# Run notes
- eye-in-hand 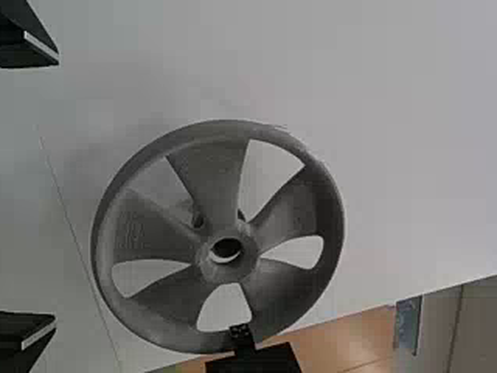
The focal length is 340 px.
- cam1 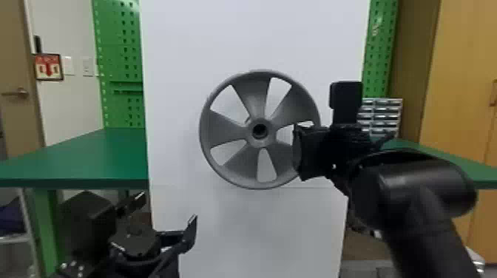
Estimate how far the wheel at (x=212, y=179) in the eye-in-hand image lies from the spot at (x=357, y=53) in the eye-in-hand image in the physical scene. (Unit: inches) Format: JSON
{"answer_in": 11.4}

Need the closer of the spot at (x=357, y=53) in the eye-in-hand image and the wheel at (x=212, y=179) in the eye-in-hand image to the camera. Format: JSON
{"answer": "wheel at (x=212, y=179) in the eye-in-hand image"}

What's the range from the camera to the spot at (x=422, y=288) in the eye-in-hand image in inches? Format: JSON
{"answer_in": 27.1}

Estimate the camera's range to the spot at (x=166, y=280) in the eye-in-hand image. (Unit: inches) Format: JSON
{"answer_in": 15.6}

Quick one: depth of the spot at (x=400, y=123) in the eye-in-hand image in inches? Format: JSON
{"answer_in": 21.0}

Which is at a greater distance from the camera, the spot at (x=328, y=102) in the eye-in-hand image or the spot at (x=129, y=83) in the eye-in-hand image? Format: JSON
{"answer": "spot at (x=328, y=102) in the eye-in-hand image"}

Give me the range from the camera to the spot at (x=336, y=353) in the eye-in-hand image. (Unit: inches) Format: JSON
{"answer_in": 51.6}

